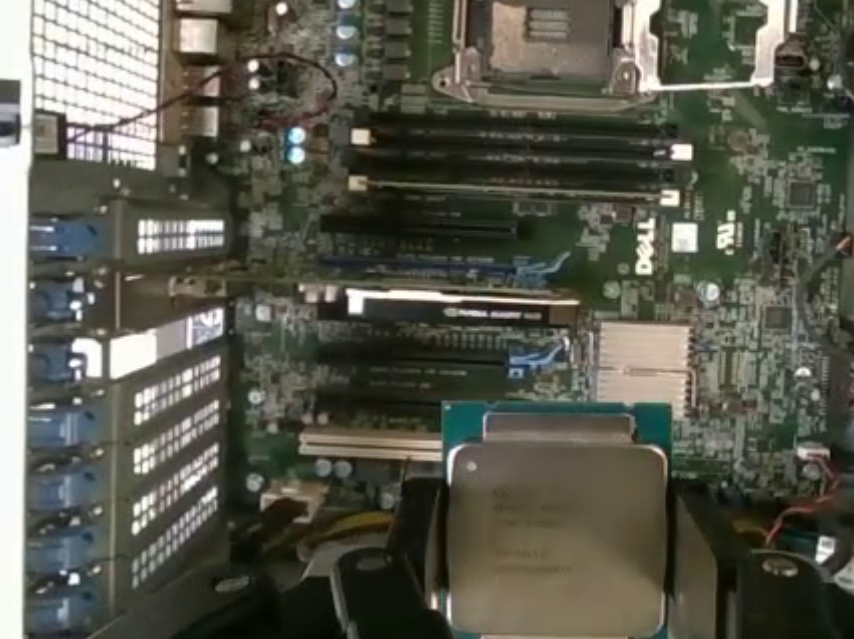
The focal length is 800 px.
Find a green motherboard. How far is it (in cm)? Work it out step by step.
Location: (562, 187)
Edge pixels: (221, 161), (846, 173)
Size in pixels = √((846 − 221)² + (173 − 161)²) = 625 px
Physical size ≈ 29.1 cm
Distance from the camera = focal length × physical size ÷ size in pixels = 800 × 29.1 ÷ 625 = 37.2 cm
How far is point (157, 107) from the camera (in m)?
0.33
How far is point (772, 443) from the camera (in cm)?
37.4
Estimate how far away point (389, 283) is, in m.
0.30
